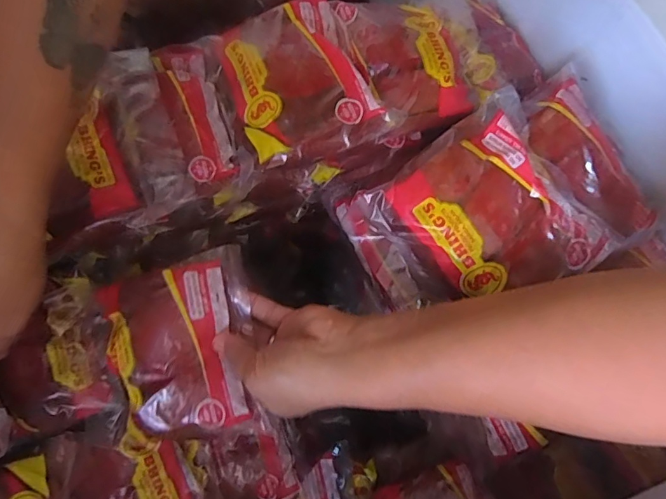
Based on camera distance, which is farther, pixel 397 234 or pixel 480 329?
pixel 397 234

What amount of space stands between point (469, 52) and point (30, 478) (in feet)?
1.60

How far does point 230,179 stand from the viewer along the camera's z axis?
0.36 meters

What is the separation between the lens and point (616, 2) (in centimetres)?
35.0

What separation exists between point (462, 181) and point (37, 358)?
34.9cm

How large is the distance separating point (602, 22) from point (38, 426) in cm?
53.7

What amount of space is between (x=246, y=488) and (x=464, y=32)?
0.42 m

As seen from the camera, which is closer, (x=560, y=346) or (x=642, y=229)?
(x=560, y=346)

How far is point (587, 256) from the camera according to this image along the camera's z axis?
318mm

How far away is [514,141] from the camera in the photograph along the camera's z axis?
320 millimetres

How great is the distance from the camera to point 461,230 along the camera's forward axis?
310 millimetres

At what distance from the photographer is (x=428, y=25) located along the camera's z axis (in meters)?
0.39

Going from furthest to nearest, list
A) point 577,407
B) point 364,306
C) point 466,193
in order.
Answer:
point 364,306 → point 466,193 → point 577,407

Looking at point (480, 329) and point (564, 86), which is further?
point (564, 86)

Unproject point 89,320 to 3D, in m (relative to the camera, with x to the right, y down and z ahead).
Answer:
(-0.193, 0.057, 0.361)

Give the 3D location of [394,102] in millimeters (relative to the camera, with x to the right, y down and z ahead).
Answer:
(47, -115, 363)

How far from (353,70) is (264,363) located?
0.23 m

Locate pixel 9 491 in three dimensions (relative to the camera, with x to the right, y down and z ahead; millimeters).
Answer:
(-244, 182, 342)

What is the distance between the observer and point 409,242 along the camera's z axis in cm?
32.9

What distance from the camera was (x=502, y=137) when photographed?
1.065 ft

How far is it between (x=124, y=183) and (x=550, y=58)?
1.219 feet

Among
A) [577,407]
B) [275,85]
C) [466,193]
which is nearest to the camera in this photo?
[577,407]

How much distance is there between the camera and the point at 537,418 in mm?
234
